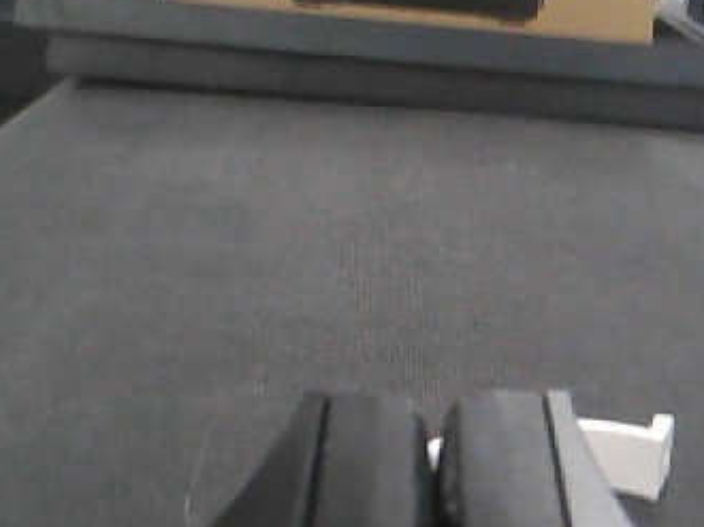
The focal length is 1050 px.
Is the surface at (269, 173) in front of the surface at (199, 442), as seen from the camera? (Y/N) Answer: N
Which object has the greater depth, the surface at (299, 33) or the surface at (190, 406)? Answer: The surface at (299, 33)
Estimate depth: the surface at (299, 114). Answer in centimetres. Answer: 92.0 cm
